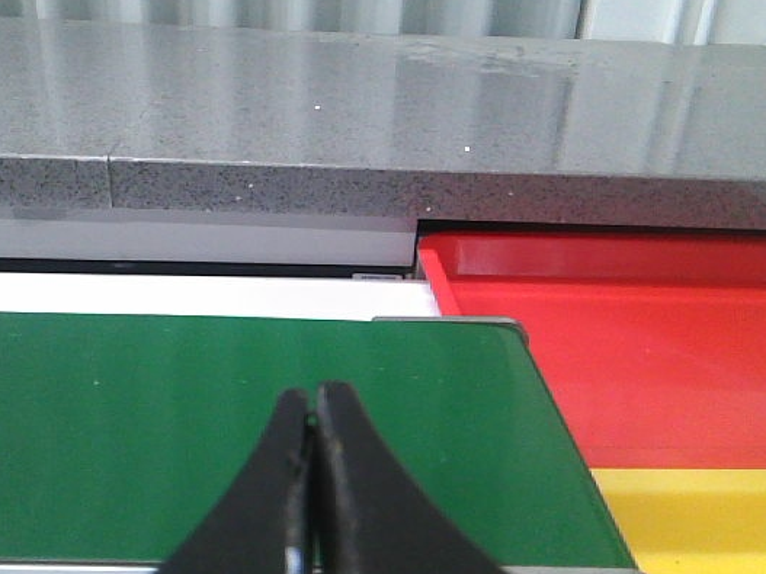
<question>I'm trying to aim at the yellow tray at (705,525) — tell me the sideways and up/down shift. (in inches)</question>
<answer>6.7 inches to the right, then 6.0 inches down</answer>
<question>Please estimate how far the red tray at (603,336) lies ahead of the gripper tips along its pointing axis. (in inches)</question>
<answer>around 13.0 inches</answer>
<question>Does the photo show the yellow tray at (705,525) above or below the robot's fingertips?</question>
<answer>below</answer>
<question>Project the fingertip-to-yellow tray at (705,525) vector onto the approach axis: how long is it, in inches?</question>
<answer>around 6.1 inches</answer>
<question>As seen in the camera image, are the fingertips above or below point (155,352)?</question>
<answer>below</answer>
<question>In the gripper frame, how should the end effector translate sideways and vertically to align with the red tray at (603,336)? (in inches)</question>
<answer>7.5 inches to the right, then 6.0 inches down</answer>
